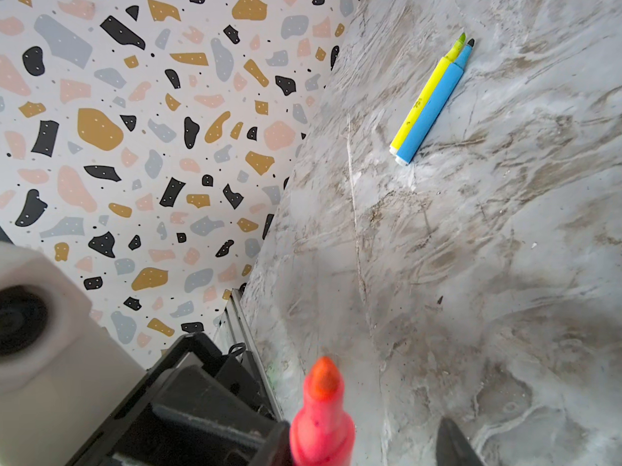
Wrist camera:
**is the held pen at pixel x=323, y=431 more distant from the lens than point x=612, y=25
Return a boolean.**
false

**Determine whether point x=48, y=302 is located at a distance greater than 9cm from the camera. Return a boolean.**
true

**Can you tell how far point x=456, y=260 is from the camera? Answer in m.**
Around 0.242m.

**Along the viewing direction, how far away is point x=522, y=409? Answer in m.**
That's 0.168m.

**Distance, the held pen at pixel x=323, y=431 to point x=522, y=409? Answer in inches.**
About 6.4in.

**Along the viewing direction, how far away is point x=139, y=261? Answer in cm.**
I'd estimate 68.2cm.

